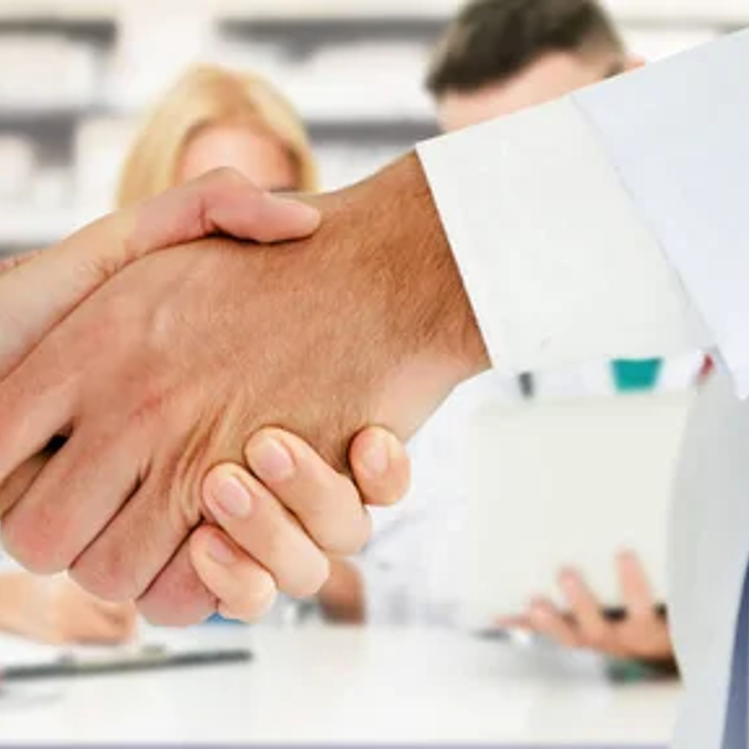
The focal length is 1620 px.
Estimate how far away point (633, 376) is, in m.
3.398
